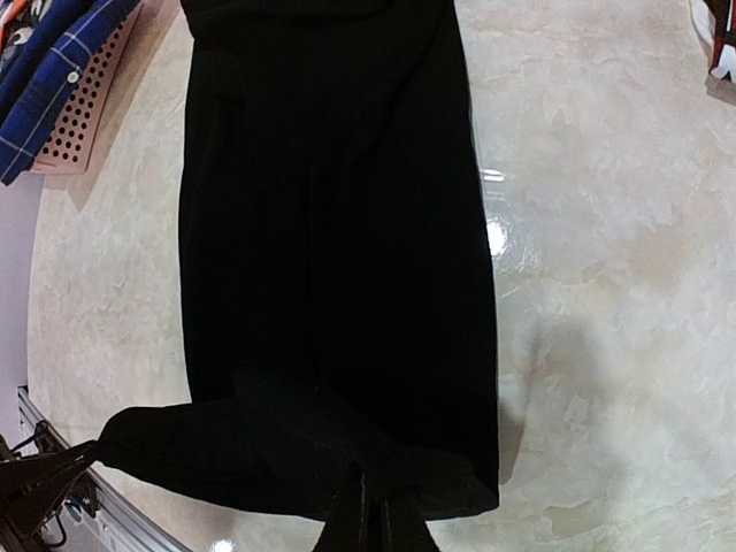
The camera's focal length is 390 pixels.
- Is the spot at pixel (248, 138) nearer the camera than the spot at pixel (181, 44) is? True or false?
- True
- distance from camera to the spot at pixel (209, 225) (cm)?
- About 28.4 cm
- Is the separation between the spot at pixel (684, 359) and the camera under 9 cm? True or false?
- False
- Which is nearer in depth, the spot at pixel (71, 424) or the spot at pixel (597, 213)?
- The spot at pixel (597, 213)
